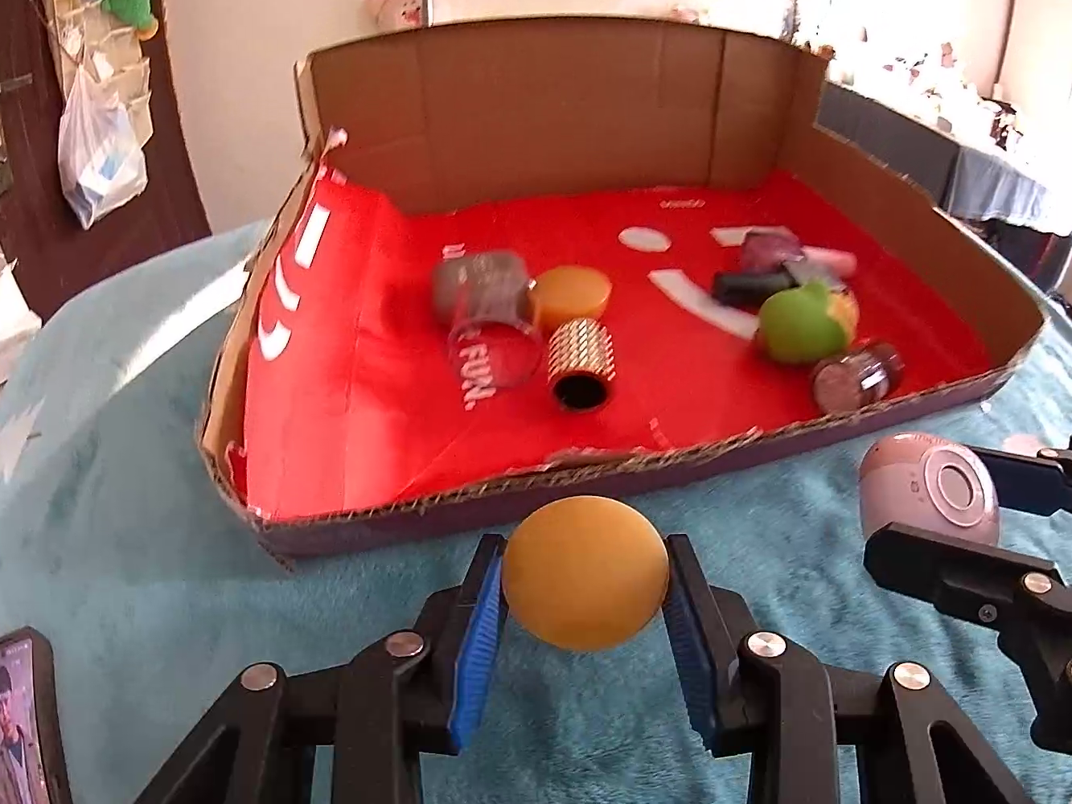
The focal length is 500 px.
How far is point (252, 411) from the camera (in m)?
0.13
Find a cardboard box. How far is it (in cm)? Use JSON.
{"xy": [454, 118], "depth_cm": 27.5}
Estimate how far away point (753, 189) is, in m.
0.37
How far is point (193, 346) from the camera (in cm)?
22.9
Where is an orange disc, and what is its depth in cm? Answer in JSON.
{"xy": [584, 568], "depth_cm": 10.4}
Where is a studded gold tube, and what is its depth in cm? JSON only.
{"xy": [579, 350], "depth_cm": 18.8}
